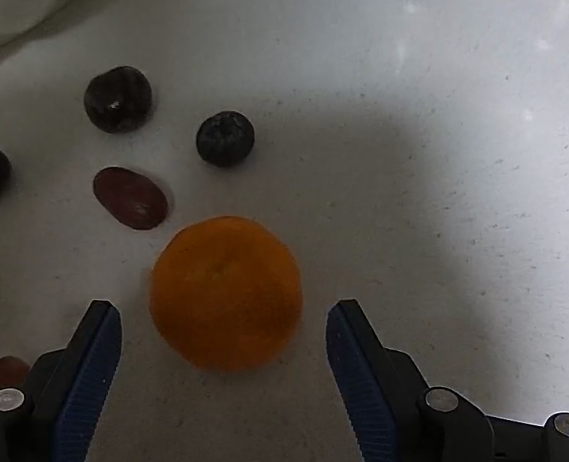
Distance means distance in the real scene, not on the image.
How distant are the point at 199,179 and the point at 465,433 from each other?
0.132m

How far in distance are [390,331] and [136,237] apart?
96 millimetres

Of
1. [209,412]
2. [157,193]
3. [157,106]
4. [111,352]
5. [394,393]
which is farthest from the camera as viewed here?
[157,106]

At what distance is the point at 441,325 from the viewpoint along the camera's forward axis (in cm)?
14.7

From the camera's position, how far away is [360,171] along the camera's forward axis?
0.564 ft

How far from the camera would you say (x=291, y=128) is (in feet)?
0.593

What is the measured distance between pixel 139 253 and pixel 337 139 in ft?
0.286

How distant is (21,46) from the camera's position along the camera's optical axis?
21.4cm

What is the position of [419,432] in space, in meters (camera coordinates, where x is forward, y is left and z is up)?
(0.075, -0.025, -0.036)

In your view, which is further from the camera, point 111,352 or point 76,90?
point 76,90

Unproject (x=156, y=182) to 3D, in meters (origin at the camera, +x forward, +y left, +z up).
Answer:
(0.173, 0.049, 0.018)

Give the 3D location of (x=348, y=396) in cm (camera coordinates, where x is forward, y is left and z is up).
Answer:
(10.0, -1.5, -3.7)

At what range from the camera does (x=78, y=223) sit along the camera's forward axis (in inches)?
6.55

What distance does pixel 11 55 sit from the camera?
0.692 ft

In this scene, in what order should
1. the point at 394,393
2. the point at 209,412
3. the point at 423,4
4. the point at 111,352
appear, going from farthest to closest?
the point at 423,4 → the point at 209,412 → the point at 111,352 → the point at 394,393

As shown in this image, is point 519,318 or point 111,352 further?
point 519,318

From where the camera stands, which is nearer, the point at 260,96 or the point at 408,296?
the point at 408,296

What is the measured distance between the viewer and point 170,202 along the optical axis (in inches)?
6.63

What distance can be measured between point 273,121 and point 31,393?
13.9cm

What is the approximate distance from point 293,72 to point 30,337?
0.501ft

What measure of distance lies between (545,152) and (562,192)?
1.9 cm

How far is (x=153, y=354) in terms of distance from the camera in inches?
5.72

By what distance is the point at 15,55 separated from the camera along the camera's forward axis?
21.1 centimetres
